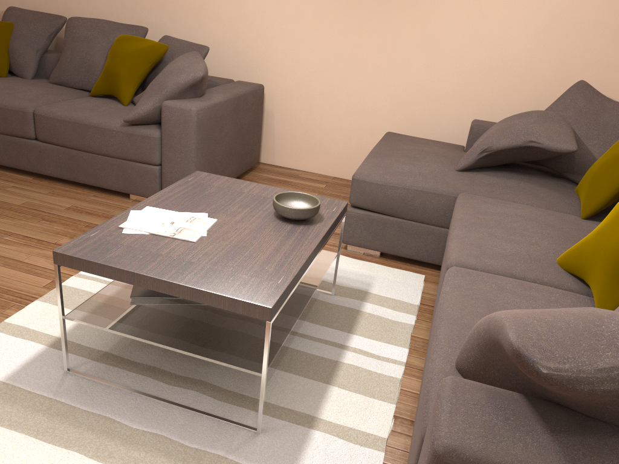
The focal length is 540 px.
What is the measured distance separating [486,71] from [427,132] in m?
0.66

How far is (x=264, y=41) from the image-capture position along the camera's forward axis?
4630mm

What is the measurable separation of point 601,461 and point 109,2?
522 centimetres

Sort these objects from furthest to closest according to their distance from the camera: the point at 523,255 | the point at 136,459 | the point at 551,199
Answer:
the point at 551,199 > the point at 523,255 > the point at 136,459

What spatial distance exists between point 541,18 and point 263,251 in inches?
123

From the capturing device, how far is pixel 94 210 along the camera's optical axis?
12.0 ft

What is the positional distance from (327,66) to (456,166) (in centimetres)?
166

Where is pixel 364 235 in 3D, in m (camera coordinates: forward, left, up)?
(3.41, -0.35, -0.02)

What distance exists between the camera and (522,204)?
3.06 metres

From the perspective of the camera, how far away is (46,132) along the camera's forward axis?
3855mm

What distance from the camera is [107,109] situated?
392 cm

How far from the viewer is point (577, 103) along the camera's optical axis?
3.51 metres

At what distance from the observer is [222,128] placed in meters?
3.90

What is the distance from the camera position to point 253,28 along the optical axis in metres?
4.62

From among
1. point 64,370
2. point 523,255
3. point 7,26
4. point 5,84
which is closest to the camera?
point 64,370

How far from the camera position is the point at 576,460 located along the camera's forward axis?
3.37 feet

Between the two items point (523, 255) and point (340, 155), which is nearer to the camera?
point (523, 255)

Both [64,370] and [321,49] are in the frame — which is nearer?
[64,370]

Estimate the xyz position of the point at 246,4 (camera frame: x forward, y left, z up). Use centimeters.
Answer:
(456, 54, 193)

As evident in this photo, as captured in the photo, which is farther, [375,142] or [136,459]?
[375,142]

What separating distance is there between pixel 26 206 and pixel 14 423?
2.08m

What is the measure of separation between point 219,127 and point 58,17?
2.14 meters

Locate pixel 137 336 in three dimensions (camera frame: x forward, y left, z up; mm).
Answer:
(2014, 646, -394)
